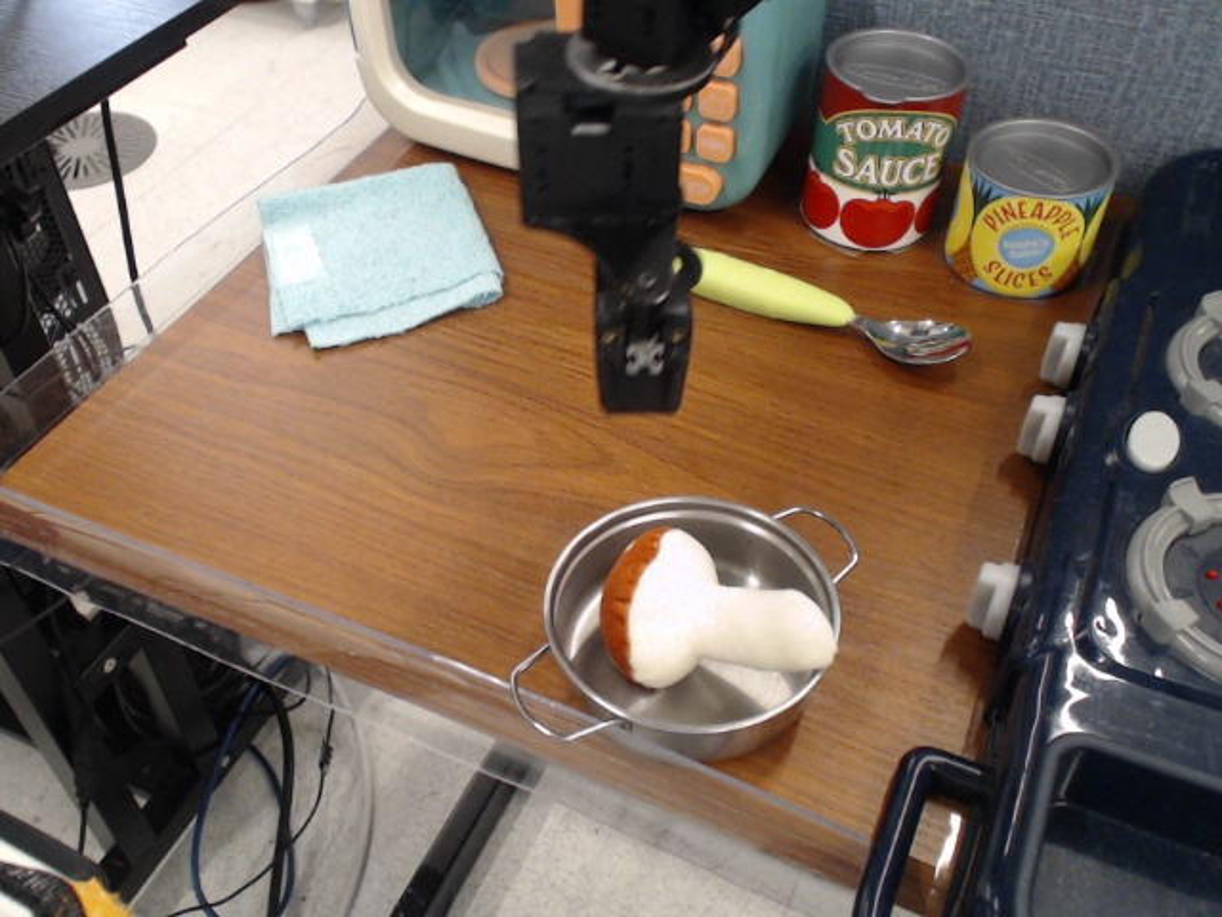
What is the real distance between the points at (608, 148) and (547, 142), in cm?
1.7
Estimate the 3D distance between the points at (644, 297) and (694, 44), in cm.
6.9
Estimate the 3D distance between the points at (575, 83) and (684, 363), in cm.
8.7
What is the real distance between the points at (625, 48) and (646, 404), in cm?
11.1
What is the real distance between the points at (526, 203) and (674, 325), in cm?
5.6
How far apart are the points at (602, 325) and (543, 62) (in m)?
0.074
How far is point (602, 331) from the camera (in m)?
0.337
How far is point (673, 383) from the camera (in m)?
0.356
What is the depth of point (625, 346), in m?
0.342
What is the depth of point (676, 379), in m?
0.353
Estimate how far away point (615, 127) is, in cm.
32.0
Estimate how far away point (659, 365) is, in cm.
33.6
